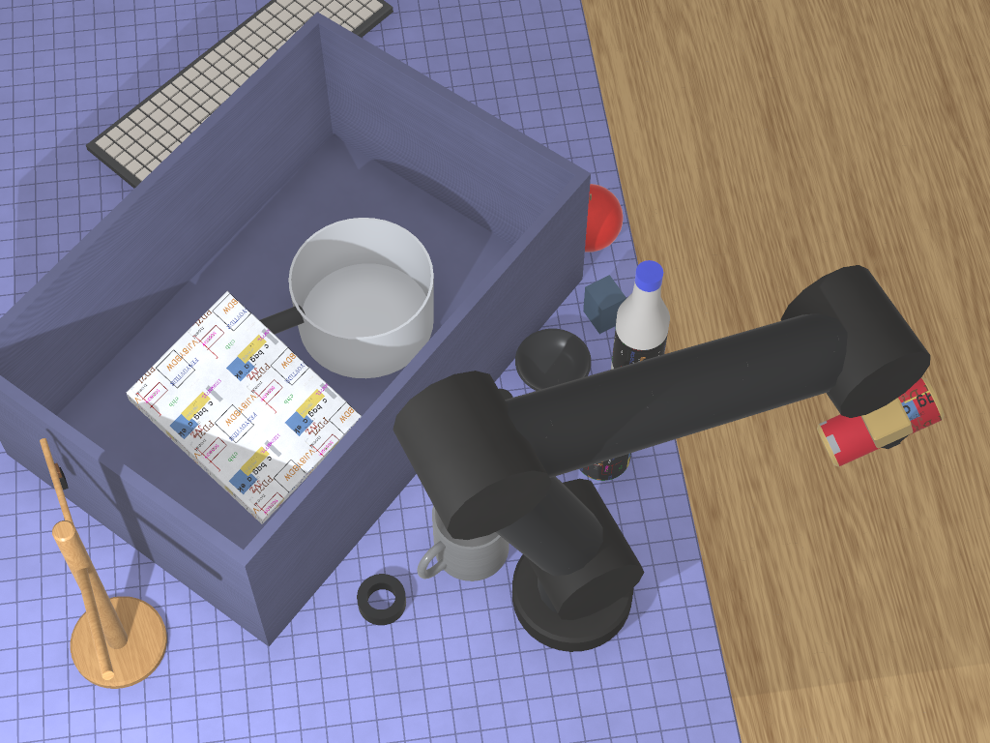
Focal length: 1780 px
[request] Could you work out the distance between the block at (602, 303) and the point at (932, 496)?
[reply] 105 cm
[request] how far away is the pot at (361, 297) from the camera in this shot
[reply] 218 cm
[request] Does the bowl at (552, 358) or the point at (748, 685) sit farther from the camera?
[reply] The point at (748, 685)
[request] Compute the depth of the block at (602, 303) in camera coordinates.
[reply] 212 cm
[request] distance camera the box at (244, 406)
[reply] 194 cm
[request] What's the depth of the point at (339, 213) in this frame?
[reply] 225 cm
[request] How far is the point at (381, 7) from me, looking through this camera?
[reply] 240 cm
